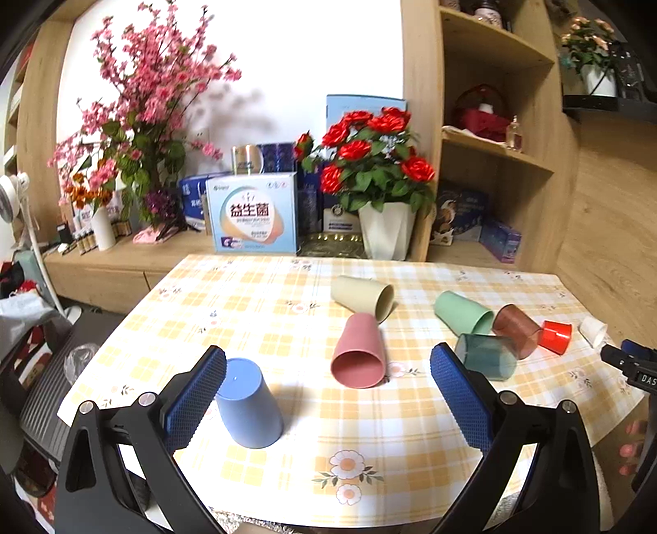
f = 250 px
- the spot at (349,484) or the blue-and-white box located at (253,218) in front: The spot at (349,484).
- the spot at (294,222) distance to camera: 72 centimetres.
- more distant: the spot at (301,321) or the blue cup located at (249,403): The spot at (301,321).
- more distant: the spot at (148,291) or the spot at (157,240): The spot at (157,240).
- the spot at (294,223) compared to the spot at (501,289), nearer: The spot at (501,289).
